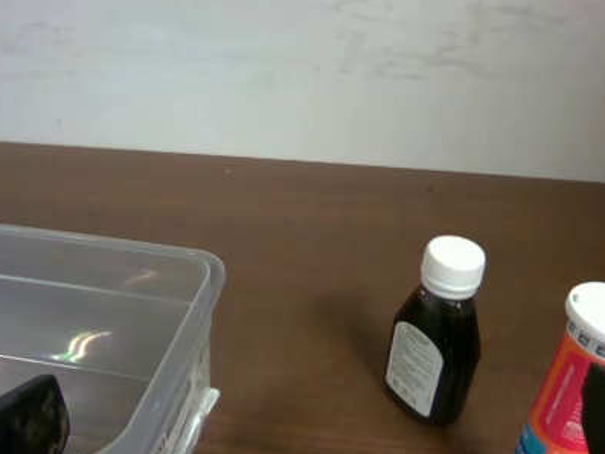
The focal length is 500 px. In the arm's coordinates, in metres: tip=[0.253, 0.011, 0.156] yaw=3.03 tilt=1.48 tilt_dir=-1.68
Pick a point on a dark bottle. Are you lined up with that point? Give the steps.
Dark bottle: at (439, 335)
Spot straight below the gripper: below the image
Offset right in the image ≈ 0.076 m
Offset up in the image ≈ 0.132 m
Image right, in the arm's axes = (cos(yaw), sin(yaw)) = (cos(3.03), sin(3.03)) = (-0.994, 0.111)
Image up, in the arm's axes = (-sin(yaw), cos(yaw)) = (-0.111, -0.994)
Move = offset right × image right + offset up × image up = 0.076 × (-0.994, 0.111) + 0.132 × (-0.111, -0.994) = (-0.090, -0.123) m
Goal = tip + move = (0.253, 0.011) + (-0.090, -0.123) = (0.163, -0.112) m
Distance to move = √((-0.090)² + (-0.123)²) = 0.152 m
Lined up (within 0.02 m)? 0.152 ≥ 0.02, so no
